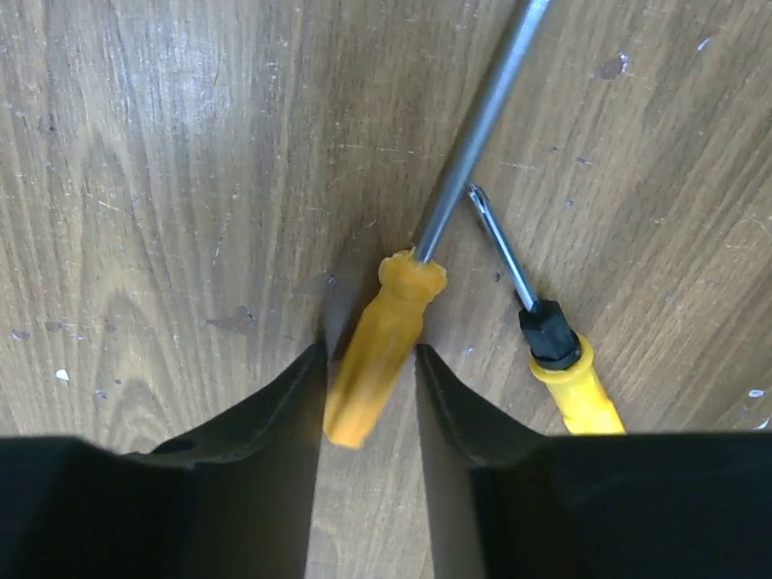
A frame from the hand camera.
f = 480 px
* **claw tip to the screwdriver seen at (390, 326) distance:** 20 millimeters
